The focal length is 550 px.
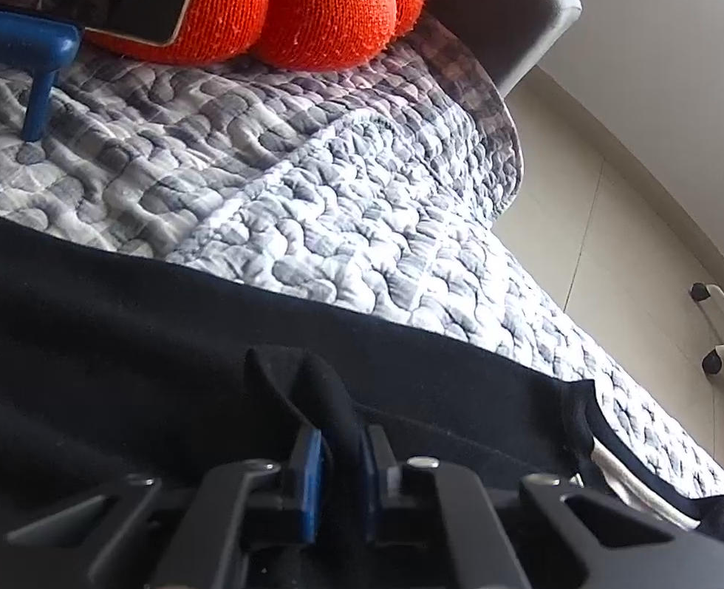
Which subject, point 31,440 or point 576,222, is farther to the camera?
point 576,222

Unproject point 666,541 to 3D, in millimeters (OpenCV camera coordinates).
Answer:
(49, 39, 72)

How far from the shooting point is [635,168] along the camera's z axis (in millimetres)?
1902

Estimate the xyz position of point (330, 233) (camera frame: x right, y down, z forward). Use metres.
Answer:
(-0.015, -0.030, 0.272)

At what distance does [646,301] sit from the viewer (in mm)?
1437

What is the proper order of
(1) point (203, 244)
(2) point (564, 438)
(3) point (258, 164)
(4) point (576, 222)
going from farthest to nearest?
1. (4) point (576, 222)
2. (3) point (258, 164)
3. (2) point (564, 438)
4. (1) point (203, 244)

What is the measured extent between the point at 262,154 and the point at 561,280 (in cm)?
108.1

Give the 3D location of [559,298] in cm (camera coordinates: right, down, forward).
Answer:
(44.7, 0.8, 119.4)

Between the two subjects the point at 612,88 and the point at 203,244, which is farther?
the point at 612,88

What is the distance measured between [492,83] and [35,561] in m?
0.54

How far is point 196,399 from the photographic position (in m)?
0.18

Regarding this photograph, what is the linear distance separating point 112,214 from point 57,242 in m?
0.04

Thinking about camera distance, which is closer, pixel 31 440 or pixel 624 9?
pixel 31 440

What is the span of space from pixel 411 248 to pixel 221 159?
4.52 inches

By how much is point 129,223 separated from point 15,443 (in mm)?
118

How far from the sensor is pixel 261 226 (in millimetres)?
249

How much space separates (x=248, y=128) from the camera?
11.90 inches

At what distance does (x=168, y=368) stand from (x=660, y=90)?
2077 millimetres

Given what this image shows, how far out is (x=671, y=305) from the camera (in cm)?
152.7

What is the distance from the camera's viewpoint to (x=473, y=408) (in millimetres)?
240

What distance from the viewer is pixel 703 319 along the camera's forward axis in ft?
5.34

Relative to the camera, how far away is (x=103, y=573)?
0.216 feet

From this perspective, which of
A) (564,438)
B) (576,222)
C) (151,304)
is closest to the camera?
(151,304)
